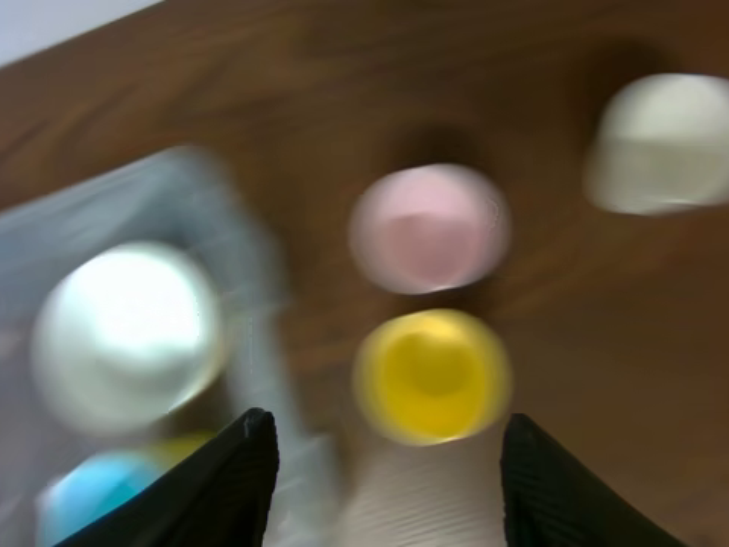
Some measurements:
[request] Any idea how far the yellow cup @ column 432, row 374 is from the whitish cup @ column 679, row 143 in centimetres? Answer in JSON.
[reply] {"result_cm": 21.8}
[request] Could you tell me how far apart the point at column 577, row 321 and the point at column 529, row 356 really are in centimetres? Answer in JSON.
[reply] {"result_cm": 4.3}
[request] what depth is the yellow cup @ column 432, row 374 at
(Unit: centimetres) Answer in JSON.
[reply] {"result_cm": 31.5}
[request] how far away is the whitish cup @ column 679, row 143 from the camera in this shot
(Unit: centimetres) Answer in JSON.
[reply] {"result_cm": 30.8}
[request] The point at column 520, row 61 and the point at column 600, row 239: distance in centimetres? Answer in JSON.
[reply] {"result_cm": 15.2}
